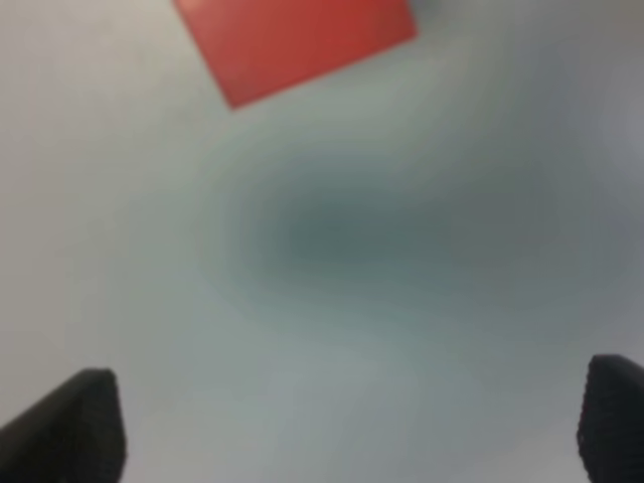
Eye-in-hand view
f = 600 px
Which has the larger depth value, the spot at pixel 40,448 or the spot at pixel 243,443? The spot at pixel 243,443 is deeper.
please estimate depth for the spot at pixel 634,230 The depth is 21.7 cm.
Looking at this photo, is the spot at pixel 295,332 farther from the camera than the spot at pixel 607,108? yes
Estimate the camera's range to the spot at pixel 214,437. I'd estimate 25.1 cm.
Please report the distance between the lens and the spot at pixel 128,229. The camera is 21.7 cm from the spot at pixel 128,229.
Could you work out the distance between the spot at pixel 607,108 and the spot at pixel 634,230? approx 4.6 cm
